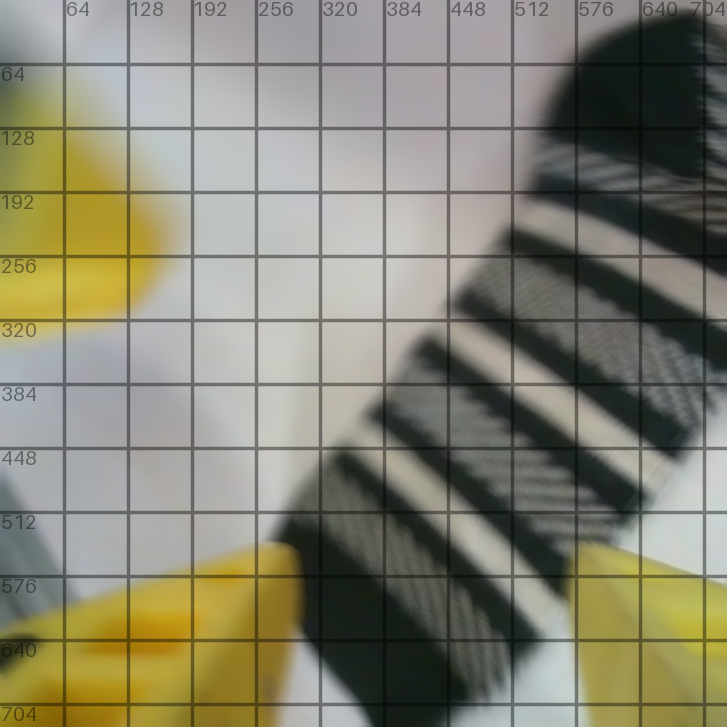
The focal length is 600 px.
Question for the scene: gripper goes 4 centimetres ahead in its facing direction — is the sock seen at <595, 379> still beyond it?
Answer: Yes.
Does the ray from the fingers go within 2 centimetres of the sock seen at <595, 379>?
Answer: No.
